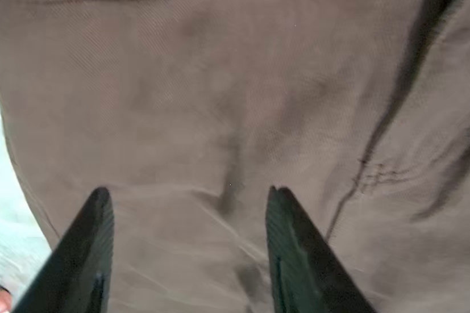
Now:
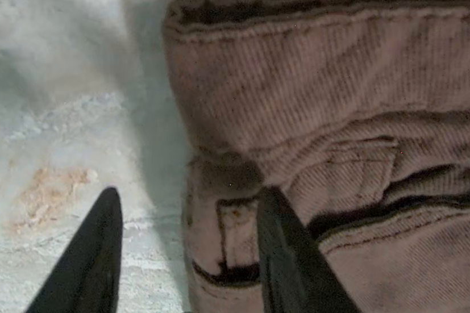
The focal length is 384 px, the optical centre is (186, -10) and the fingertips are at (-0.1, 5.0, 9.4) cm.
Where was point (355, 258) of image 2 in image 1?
[110, 23]
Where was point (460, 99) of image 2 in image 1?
out of view
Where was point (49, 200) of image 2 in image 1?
out of view
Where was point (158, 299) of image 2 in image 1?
out of view
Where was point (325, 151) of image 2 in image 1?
out of view
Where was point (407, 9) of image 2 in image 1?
out of view
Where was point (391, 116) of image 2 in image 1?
out of view
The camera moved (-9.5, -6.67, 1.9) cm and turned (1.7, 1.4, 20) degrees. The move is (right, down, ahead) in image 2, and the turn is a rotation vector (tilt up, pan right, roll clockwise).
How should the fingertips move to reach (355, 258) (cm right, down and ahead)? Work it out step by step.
Same point in image 1: (110, 23)
Lens distortion: small
Corrected for the turn = (110, 23) rotated by (-1.7, -1.4, -20) degrees = (118, 60)
Shift in x = 118 - 355 = -237 px
Pixels from centre = 118 - 186 = -68 px
Depth = (focal length · move right - pixels from centre · move ahead) / shift = (384 · (-9.5) - (-68) · 1.9) / (-237) = (-3648 - (-129.2)) / (-237) = -3518.8 / (-237) = 14.8 cm
Right of the camera ≈ 6.5 cm
Down from the camera ≈ 9.7 cm
From the fingertips = (right, down, depth) - fingertips = (6.5, 9.7, 14.8) - (-0.1, 5.0, 9.4) = (6.6, 4.7, 5.4) cm
Between the fingers? no
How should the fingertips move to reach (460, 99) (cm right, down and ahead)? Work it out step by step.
Same point in image 1: out of view, so can't triangulate
Depth ≈ 9.9 cm
Right of the camera = (x - centre x) · depth / focal length = (460 - 186) · 9.9 / 384 = 7.1 cm
Down from the camera = (y - centre y) · depth / focal length = (99 - (-10)) · 9.9 / 384 = 2.8 cm
From the fingertips = (right, down, depth) - fingertips = (7.1, 2.8, 9.9) - (-0.1, 5.0, 9.4) = (7.2, -2.2, 0.5) cm
Between the fingers? no
